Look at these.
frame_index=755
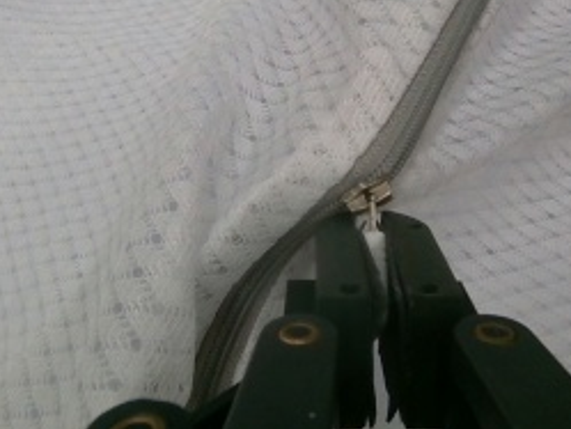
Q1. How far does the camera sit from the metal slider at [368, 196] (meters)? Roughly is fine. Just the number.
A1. 0.11

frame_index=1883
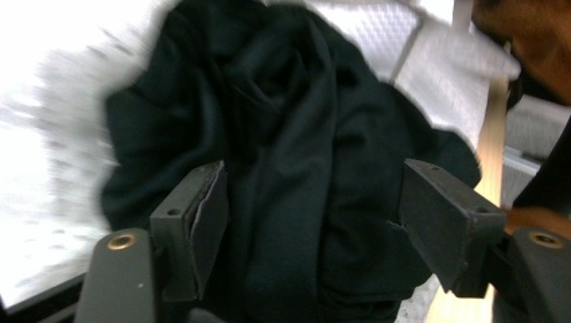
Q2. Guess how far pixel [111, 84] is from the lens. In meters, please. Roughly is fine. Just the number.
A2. 0.22

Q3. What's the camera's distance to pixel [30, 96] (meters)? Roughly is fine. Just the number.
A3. 0.20

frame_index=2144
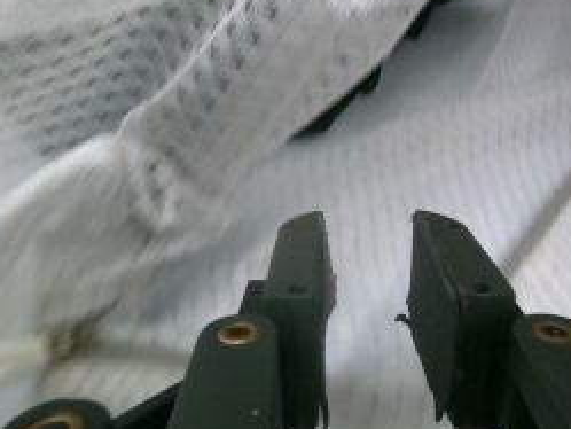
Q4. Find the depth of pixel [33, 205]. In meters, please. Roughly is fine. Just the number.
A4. 0.11

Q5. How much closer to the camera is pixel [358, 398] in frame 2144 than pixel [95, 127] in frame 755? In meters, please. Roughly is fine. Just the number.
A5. 0.03

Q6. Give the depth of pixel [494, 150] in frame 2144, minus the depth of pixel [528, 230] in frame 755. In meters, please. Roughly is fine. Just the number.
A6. 0.04

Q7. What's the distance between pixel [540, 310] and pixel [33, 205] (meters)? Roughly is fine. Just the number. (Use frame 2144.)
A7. 0.15

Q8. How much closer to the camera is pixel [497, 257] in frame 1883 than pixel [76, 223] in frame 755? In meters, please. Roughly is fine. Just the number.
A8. 0.09

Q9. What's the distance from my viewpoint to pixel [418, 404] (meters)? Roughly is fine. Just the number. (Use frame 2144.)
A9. 0.14

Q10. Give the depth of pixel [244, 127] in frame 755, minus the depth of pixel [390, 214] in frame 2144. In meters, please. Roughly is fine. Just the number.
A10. -0.04

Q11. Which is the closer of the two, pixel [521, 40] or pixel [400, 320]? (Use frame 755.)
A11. pixel [400, 320]

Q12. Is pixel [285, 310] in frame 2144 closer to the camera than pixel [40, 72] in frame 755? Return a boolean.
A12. true

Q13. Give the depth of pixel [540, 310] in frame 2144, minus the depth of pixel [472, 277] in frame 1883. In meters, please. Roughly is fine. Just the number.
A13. 0.09

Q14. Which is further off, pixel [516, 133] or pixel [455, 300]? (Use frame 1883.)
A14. pixel [516, 133]

